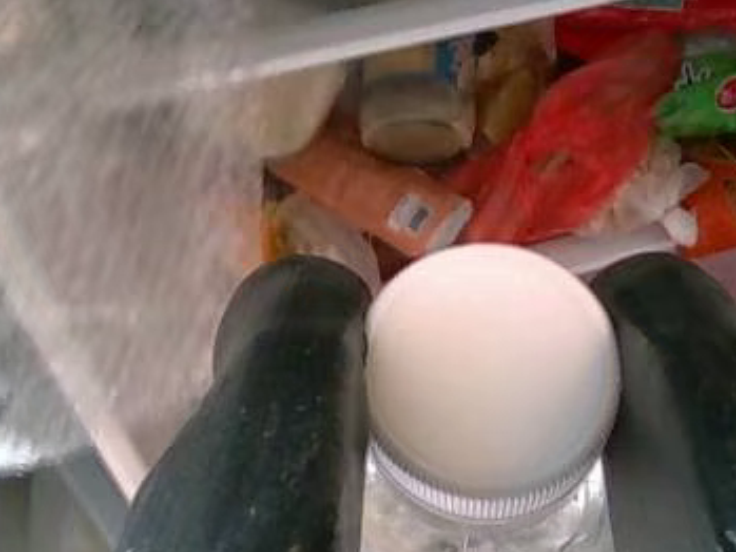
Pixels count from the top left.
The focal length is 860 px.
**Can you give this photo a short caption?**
White-capped container between dark gripper fingers

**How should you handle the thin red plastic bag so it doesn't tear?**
Pinch it gently and lift slowly

**Give the depth of the matt white cap at (492, 367) relative to the camera.**
3.4 inches

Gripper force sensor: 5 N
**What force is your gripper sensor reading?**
5 N

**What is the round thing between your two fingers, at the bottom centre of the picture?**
A white cap with a ribbed edge

